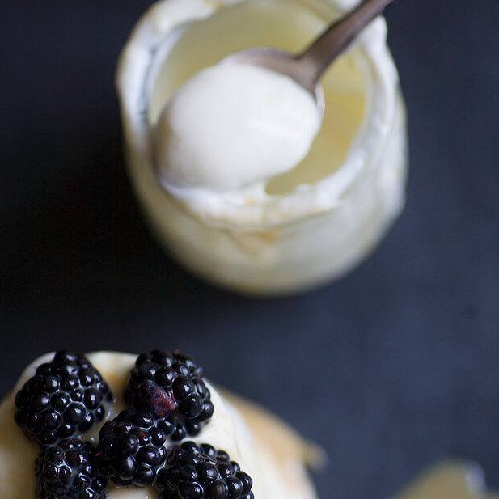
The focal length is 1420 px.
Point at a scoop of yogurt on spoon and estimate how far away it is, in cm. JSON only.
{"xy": [234, 128], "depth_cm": 32.0}
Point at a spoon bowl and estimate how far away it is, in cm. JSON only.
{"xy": [281, 68], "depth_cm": 33.5}
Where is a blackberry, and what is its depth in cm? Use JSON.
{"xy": [61, 399], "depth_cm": 29.6}
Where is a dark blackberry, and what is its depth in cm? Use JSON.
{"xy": [204, 492], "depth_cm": 29.0}
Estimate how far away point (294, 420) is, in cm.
38.3
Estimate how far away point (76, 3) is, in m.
0.40
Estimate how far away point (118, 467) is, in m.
0.29
